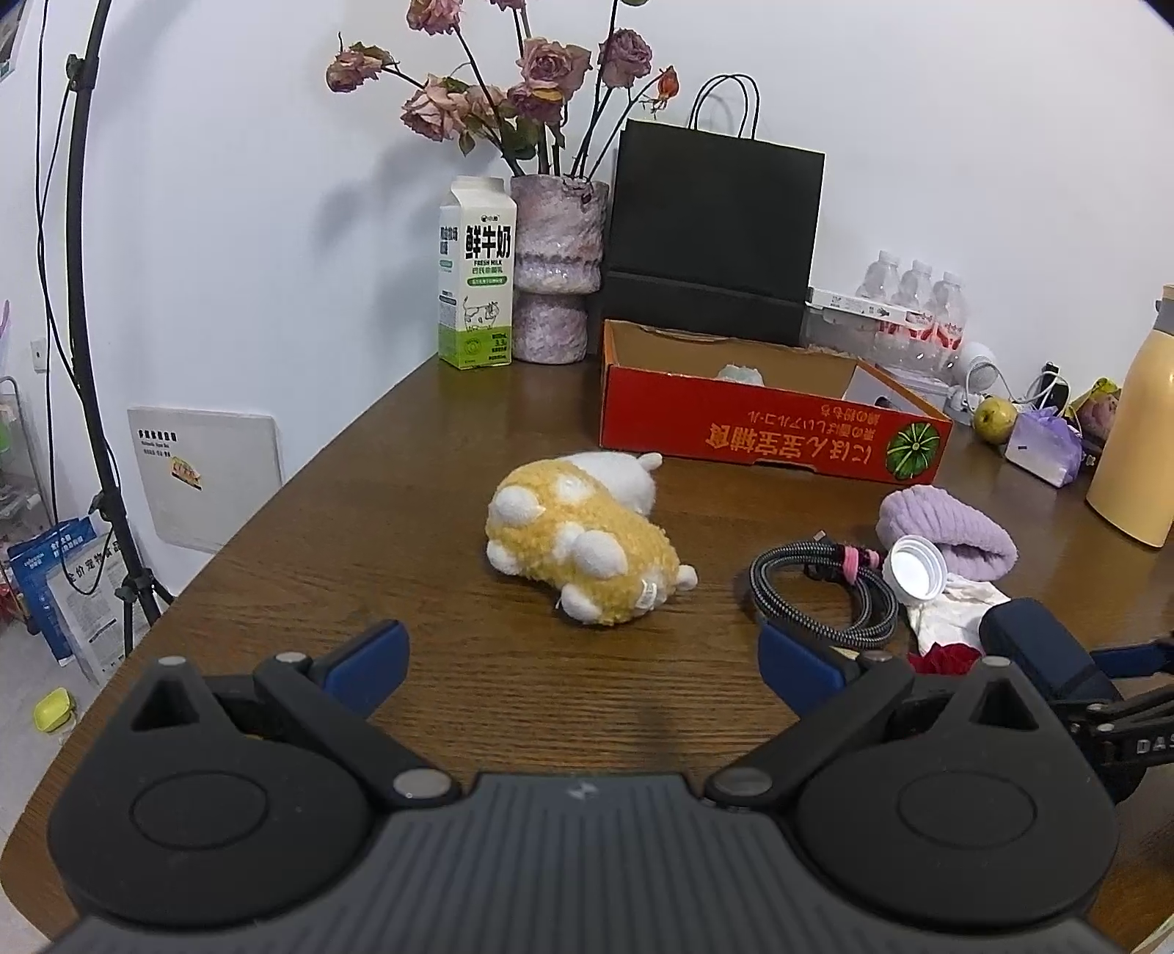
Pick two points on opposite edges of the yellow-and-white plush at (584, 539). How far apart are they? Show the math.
Actual span ≈ 8.0 cm
Edges: (496, 568), (647, 520)
Span in the image = √((647 − 496)² + (568 − 520)²) = 158 px
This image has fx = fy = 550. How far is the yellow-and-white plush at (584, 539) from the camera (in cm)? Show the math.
Depth = focal length × actual span ÷ span in the image = 550 × 8.0 ÷ 158 = 27.8 cm
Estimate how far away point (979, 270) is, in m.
0.67
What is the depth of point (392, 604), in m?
0.26
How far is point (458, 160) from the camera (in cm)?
67.3
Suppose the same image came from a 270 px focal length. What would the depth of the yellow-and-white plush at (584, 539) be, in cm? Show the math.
Depth = focal length × actual span ÷ span in the image = 270 × 8.0 ÷ 158 = 13.7 cm
